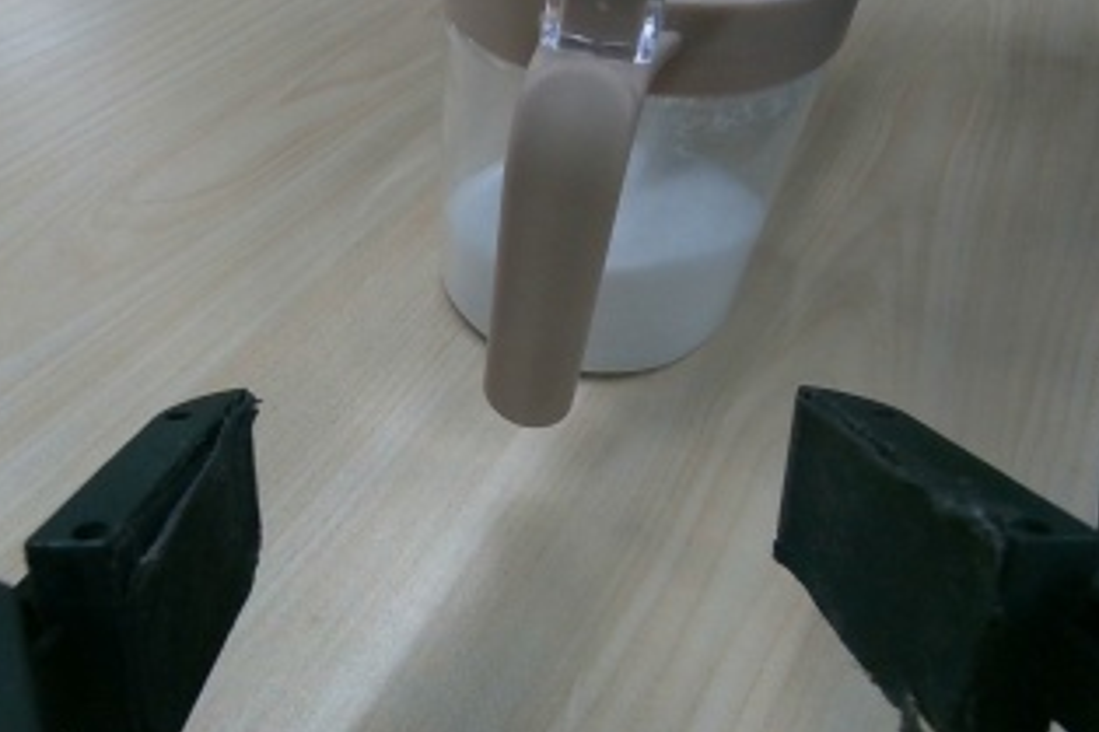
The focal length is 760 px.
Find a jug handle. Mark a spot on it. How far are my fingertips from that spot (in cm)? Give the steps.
Where the fingertips would meet: pixel (527, 429), depth ≈ 11.4 cm
Jug handle: pixel (579, 106), depth ≈ 11.0 cm
Forward = object depth - fingertip depth = 11.0 - 11.4 = -0.4 cm
Right of the fingertips ≈ 0.7 cm
Down from the fingertips ≈ -4.7 cm
Straight-line distance = sqrt(forward^2 + right^2 + down^2) = sqrt((-0.4)^2 + 0.7^2 + (-4.7)^2) = 4.8 cm
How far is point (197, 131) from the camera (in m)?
0.258
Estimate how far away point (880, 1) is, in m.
0.341
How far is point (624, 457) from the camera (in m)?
0.176
